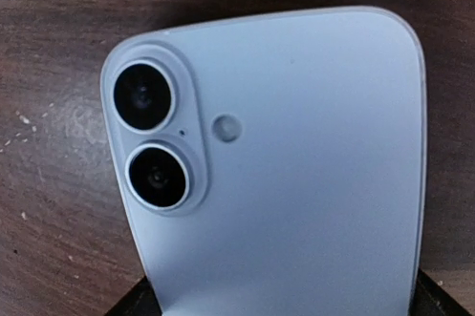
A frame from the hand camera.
the phone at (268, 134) horizontal offset from tool tip: left: 0.4 cm
